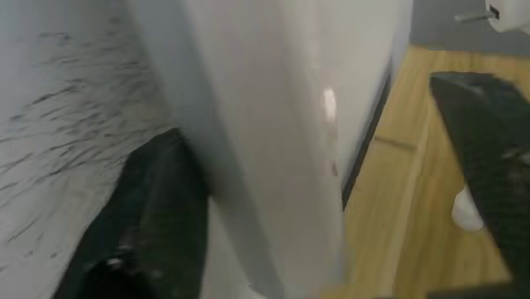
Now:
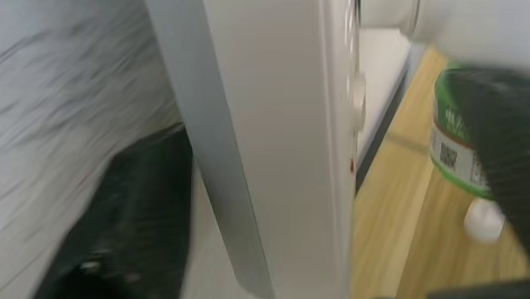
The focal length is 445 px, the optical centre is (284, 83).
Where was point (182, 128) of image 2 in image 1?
on the gripper
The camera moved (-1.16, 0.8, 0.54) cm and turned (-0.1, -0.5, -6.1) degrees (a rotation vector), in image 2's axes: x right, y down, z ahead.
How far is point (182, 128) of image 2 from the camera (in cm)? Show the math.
Match in image 1: it moves with the camera, so can't triangulate
Estimated depth ≈ 8.6 cm
